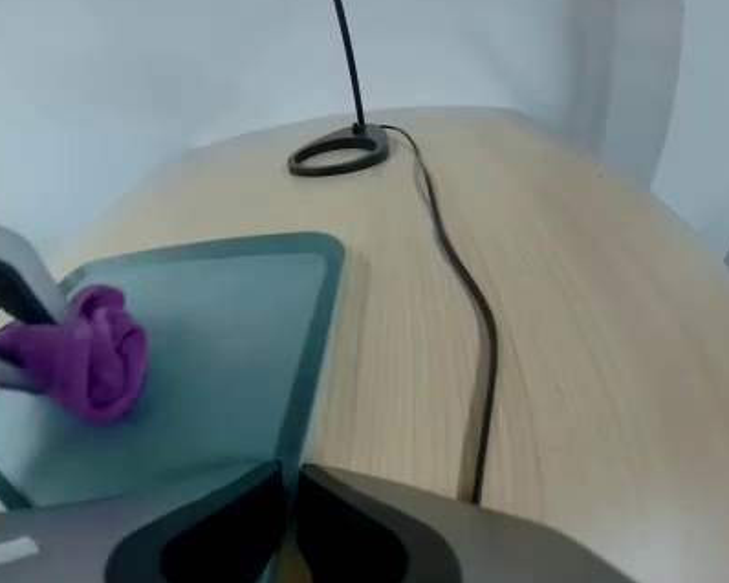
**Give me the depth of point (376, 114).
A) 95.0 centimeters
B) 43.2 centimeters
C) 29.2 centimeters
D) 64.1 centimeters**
D)

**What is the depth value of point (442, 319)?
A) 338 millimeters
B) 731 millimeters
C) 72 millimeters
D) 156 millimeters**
D)

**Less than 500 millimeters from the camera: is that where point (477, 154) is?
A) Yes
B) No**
A)

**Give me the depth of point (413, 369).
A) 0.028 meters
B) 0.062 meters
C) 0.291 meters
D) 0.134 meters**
D)

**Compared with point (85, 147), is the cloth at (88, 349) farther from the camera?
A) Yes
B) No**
B)

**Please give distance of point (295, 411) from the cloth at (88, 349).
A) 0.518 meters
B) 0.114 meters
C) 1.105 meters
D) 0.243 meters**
B)

